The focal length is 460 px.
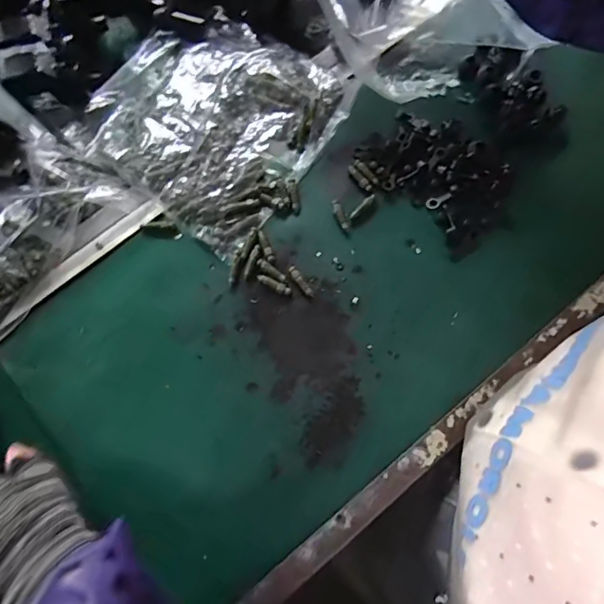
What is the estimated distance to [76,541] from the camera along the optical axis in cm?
24.0

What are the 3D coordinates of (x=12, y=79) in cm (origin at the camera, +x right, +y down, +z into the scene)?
(-23.9, -18.4, 37.0)

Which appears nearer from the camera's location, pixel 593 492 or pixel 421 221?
pixel 593 492

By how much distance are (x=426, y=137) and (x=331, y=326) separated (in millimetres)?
181

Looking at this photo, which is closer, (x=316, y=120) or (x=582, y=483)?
(x=582, y=483)

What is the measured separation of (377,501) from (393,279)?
0.167 meters

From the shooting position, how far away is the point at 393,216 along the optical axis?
384 mm

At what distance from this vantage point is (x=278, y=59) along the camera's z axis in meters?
0.395

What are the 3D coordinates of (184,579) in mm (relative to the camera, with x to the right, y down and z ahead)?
(-81, 192, 323)

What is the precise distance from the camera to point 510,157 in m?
0.382

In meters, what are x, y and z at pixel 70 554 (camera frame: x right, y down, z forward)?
(-0.115, 0.125, 0.231)

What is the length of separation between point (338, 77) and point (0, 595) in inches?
16.75

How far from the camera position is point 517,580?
0.216m

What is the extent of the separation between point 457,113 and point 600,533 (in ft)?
1.068

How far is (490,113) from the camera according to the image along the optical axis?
1.285ft

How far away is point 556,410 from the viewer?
0.824 feet

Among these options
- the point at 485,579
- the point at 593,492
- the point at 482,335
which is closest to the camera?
the point at 593,492

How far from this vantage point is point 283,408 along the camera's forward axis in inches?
13.86

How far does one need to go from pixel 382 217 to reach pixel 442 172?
62 mm

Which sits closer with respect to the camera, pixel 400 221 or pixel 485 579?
pixel 485 579

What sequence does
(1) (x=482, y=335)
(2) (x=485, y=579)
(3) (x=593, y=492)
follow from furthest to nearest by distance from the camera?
(1) (x=482, y=335) → (2) (x=485, y=579) → (3) (x=593, y=492)

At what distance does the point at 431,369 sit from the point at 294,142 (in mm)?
221

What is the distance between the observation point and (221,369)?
35.7cm
